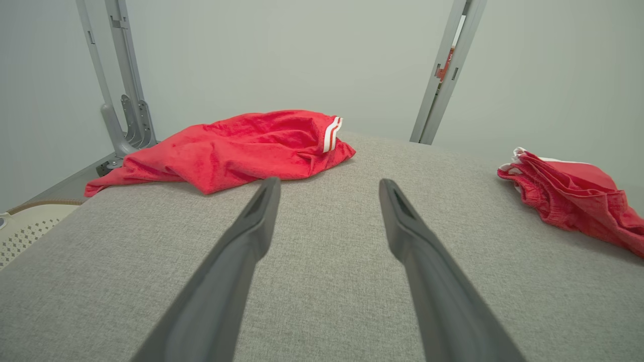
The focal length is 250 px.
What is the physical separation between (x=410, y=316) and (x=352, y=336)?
0.173 ft

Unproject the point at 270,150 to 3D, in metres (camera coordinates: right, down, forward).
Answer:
(-0.070, -0.032, 0.337)

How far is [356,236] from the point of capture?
10.22 inches

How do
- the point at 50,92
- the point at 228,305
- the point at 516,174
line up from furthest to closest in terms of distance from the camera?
1. the point at 50,92
2. the point at 516,174
3. the point at 228,305

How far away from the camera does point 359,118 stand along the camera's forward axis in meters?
0.80

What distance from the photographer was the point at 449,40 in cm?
66.1

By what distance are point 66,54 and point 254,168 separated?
2.570 ft

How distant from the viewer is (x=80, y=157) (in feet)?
2.41

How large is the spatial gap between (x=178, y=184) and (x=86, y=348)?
18.1 cm

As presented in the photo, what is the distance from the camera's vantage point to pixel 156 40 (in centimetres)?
77.6

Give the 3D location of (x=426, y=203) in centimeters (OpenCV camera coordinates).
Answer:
(13.6, 4.0, 31.6)

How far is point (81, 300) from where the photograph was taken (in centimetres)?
18.4

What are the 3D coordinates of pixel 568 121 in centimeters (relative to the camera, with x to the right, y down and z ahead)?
(75.0, -15.7, 71.2)

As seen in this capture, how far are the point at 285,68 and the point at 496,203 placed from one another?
0.67 m

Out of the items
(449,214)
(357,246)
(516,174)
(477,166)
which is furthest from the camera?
(477,166)

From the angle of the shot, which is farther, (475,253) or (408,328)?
(475,253)

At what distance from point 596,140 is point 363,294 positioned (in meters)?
0.99

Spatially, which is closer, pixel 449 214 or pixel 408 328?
pixel 408 328

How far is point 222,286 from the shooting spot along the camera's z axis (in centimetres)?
6.4

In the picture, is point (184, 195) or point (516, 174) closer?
point (184, 195)

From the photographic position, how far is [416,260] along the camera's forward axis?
71 mm

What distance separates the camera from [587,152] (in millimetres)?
746

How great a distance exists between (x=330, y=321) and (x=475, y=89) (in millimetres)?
777
